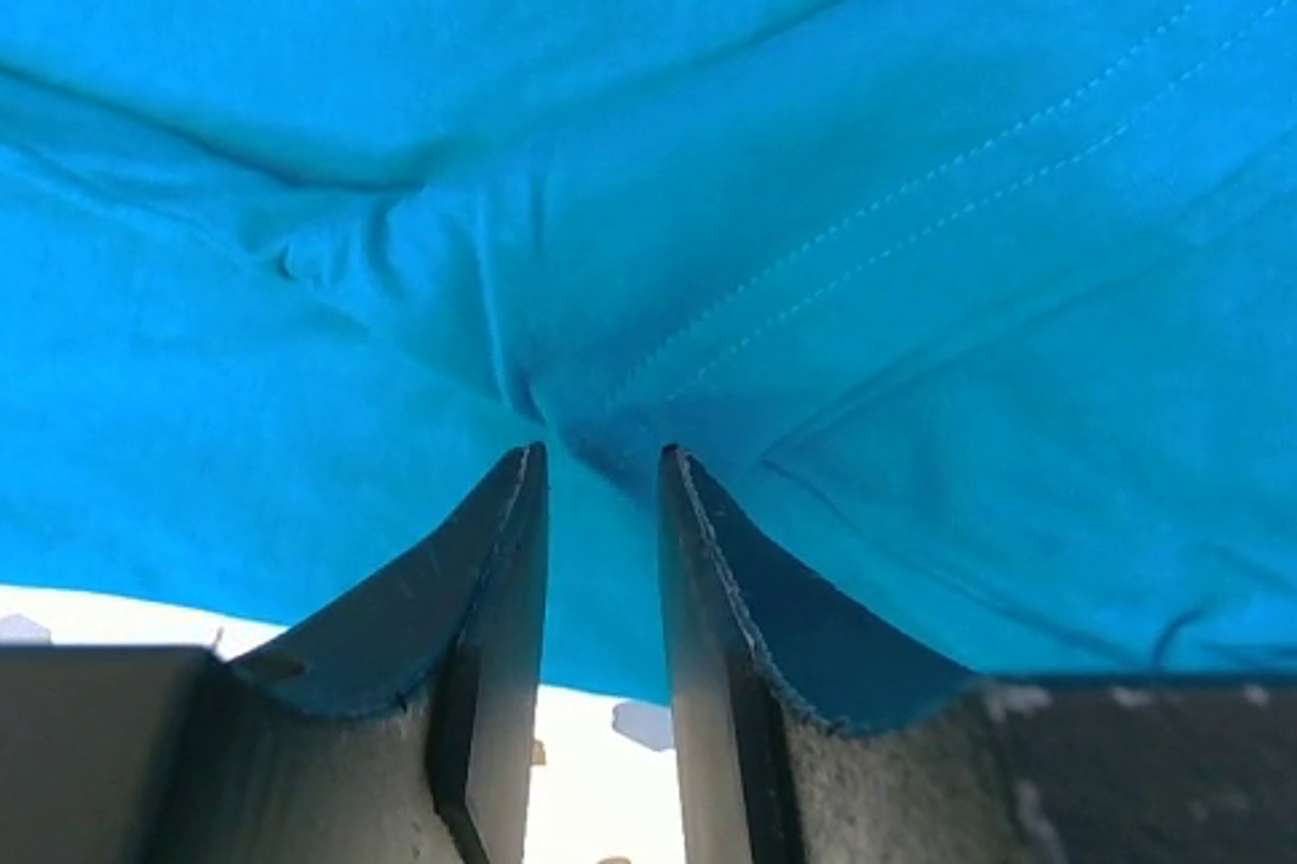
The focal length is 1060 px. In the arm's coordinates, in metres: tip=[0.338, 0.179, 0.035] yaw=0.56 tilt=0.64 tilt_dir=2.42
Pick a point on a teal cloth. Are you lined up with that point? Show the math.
Teal cloth: at (282, 105)
Where the gripper would land, going straight down: (620, 441)
Error right in the image ≈ -0.056 m
Error up in the image ≈ 0.050 m
Image right, in the arm's axes = (cos(yaw), sin(yaw)) = (cos(0.56), sin(0.56)) = (0.847, 0.531)
Image up, in the arm's axes = (-sin(yaw), cos(yaw)) = (-0.531, 0.847)
Move = error right * image right + error up * image up = -0.056 * (0.847, 0.531) + 0.050 * (-0.531, 0.847) = (-0.074, 0.013) m
Goal = tip + move = (0.338, 0.179) + (-0.074, 0.013) = (0.264, 0.192) m
Distance to move = sqrt((-0.074)^2 + 0.013^2) = 0.075 m
Lined up (within 0.02 m)? 0.075 >= 0.02, so no
